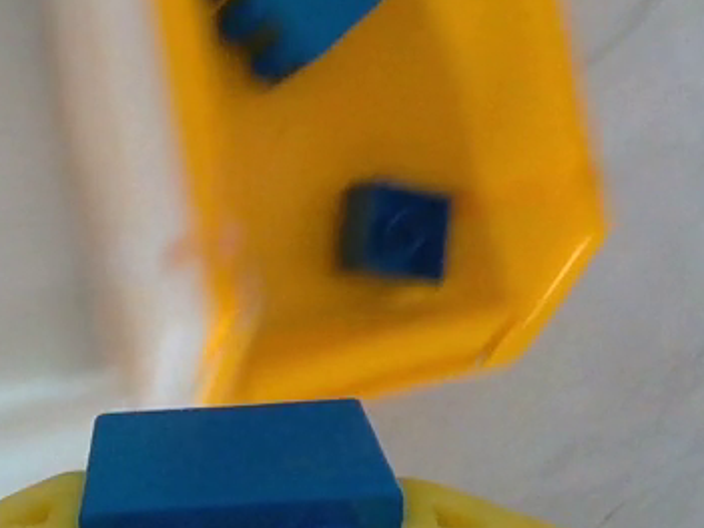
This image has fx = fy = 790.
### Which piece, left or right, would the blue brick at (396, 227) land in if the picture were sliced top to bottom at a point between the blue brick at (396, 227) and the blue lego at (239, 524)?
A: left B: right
B

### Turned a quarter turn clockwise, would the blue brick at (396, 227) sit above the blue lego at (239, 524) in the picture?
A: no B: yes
A

